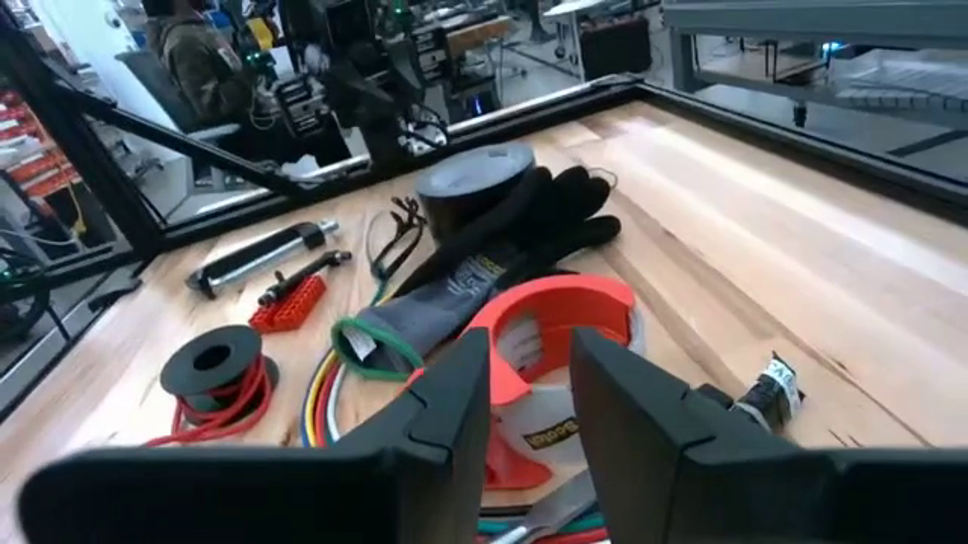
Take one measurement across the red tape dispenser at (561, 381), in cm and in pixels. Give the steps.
True size ≈ 9.5 cm
Opposite edges: (549, 278), (571, 461)
Size in pixels = sqrt((571 - 549)^2 + (461 - 278)^2) = 184 px
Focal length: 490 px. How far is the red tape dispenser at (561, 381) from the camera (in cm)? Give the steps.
Depth = focal length * true size / size in pixels = 490 * 9.5 / 184 = 25.3 cm
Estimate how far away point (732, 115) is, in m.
0.51
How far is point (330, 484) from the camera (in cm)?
3.4
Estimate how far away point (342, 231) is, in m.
0.58
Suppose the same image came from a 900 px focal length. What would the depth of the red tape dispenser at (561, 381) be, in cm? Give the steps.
Depth = focal length * true size / size in pixels = 900 * 9.5 / 184 = 46.5 cm
